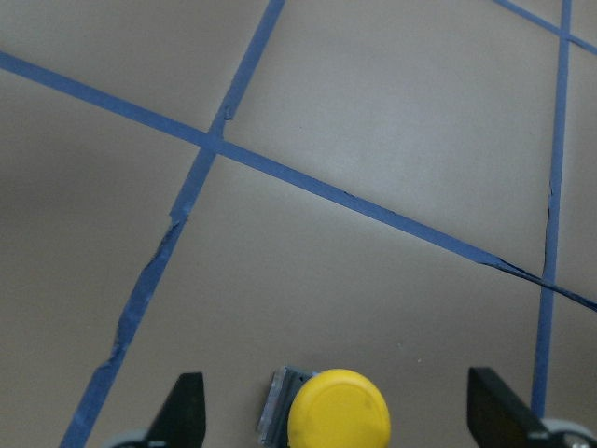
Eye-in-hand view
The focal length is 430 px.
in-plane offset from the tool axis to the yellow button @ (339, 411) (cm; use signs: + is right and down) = +0.2, +0.9
